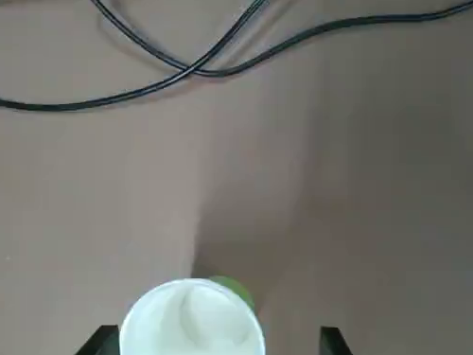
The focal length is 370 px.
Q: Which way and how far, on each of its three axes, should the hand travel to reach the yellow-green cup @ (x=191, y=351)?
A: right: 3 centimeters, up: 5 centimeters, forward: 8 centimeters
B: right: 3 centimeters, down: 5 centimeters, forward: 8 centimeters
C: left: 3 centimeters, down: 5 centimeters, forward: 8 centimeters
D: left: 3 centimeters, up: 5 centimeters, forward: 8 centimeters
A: C
